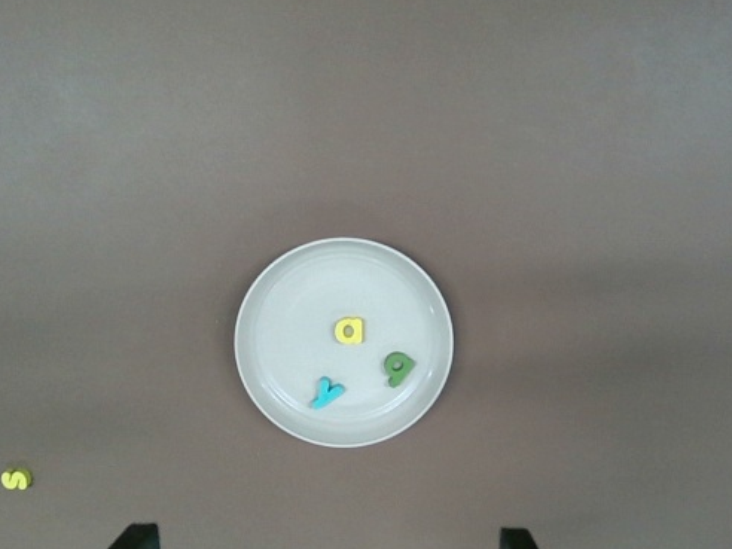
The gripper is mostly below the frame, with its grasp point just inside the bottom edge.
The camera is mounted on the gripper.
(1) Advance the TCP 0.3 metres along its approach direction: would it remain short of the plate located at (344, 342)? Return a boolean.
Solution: True
